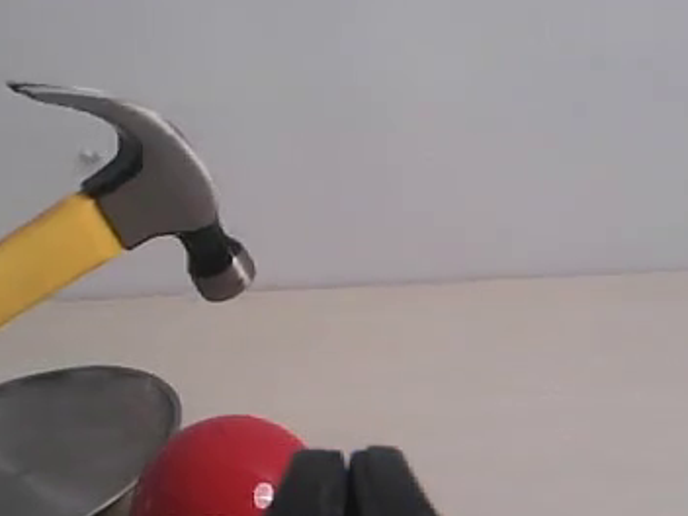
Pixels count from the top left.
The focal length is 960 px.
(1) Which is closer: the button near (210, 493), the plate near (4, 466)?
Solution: Closer: the button
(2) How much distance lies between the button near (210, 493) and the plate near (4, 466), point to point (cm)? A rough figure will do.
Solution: Just about 24 centimetres.
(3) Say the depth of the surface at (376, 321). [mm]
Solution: 708 millimetres or so.
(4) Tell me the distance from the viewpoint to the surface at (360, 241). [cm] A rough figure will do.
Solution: About 76 centimetres.
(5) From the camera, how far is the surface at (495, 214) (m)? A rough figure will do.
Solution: The camera is 0.72 metres from the surface at (495, 214).
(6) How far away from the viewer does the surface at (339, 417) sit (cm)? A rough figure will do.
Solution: It's 59 centimetres away.
